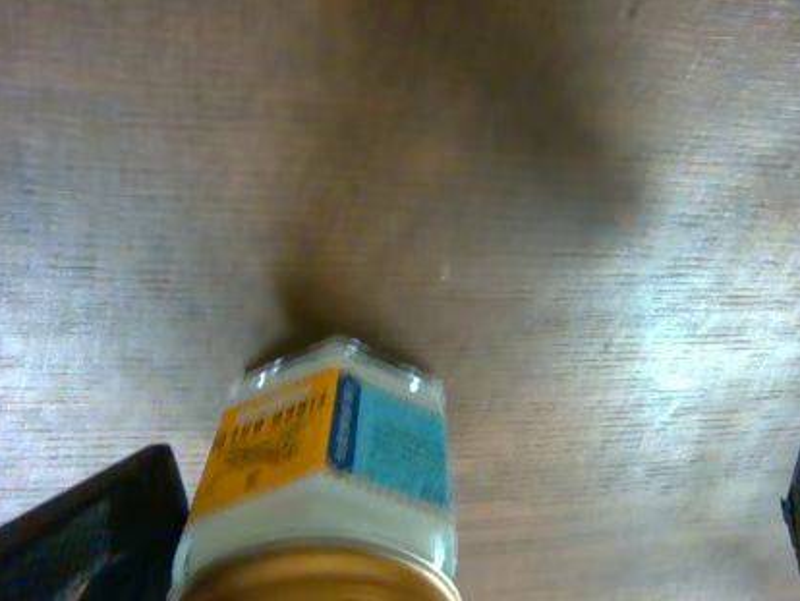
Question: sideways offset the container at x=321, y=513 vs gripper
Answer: 0.023 m to the left

